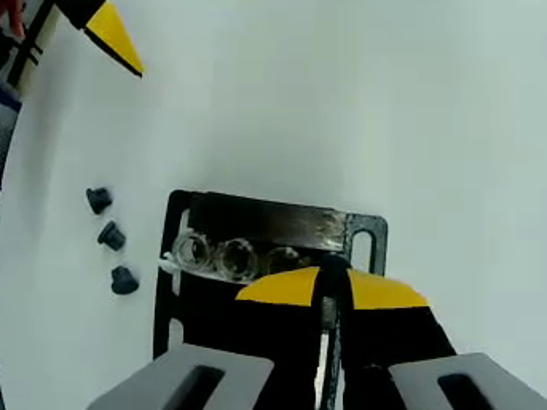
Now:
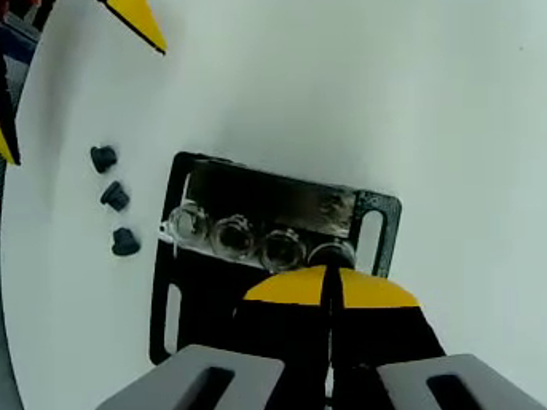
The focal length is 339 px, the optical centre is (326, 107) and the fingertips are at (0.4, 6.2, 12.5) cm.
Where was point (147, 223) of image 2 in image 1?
[145, 261]
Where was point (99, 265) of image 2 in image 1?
[97, 303]
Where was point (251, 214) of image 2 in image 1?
[250, 237]
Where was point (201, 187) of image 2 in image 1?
[199, 217]
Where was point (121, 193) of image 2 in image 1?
[118, 233]
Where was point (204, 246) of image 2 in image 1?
[207, 271]
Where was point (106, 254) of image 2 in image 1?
[104, 292]
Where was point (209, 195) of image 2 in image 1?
[207, 223]
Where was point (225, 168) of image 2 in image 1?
[219, 198]
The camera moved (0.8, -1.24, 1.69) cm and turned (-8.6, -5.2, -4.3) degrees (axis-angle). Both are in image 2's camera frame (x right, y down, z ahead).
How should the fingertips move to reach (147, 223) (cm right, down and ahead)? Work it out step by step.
Match in image 1: (145, 261)
Lens distortion: too large to triangulate
Depth ≈ 18.4 cm
Right of the camera ≈ -11.3 cm
Down from the camera ≈ 7.4 cm
Offset = (right, down, depth) - fingertips = (-11.3, 7.4, 18.4) - (0.4, 6.2, 12.5) = (-11.7, 1.2, 5.9) cm
Would closing now pinch that exact spot? no
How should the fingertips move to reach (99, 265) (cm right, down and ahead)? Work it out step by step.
Match in image 1: (97, 303)
Lens distortion: too large to triangulate
Depth ≈ 17.7 cm
Right of the camera ≈ -15.7 cm
Down from the camera ≈ 10.9 cm
Offset = (right, down, depth) - fingertips = (-15.7, 10.9, 17.7) - (0.4, 6.2, 12.5) = (-16.1, 4.7, 5.2) cm
Would closing now pinch that exact spot? no
